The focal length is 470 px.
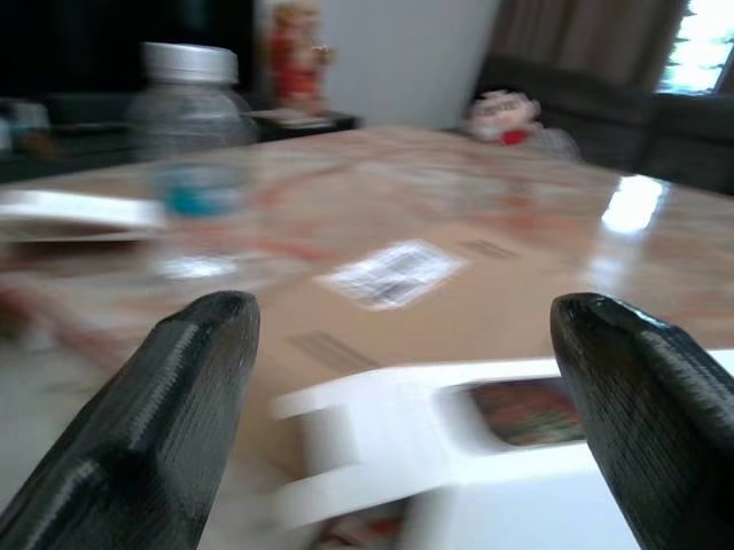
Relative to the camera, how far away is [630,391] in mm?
71

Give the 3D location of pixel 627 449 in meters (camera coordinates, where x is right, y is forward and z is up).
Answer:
(0.040, 0.073, -0.028)

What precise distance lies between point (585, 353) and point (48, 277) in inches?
12.09

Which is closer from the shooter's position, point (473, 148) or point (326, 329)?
point (326, 329)

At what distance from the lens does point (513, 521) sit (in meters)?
0.15

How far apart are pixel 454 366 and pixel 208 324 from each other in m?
0.14

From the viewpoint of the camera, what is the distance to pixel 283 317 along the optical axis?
24.9 centimetres

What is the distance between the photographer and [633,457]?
0.07 metres

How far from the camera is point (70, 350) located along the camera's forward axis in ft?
0.84

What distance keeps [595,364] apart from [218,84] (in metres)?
0.25

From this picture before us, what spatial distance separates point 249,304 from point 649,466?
76 mm

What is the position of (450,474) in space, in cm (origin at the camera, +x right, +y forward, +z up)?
(2.5, 15.1, -6.6)

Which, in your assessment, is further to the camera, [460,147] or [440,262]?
[460,147]

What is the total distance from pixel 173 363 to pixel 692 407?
2.77 inches

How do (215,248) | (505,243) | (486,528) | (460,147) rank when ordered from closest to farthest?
(486,528)
(215,248)
(505,243)
(460,147)

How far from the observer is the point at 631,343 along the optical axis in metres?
0.07

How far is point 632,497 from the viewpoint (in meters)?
0.07

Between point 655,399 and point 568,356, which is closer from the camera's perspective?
point 655,399

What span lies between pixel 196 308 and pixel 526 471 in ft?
0.42

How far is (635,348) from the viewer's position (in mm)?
71

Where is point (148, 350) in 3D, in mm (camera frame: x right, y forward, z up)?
(-34, 69, -12)

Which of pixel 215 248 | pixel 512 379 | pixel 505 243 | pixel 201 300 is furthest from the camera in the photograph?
pixel 505 243

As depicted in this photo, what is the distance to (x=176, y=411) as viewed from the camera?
0.06m
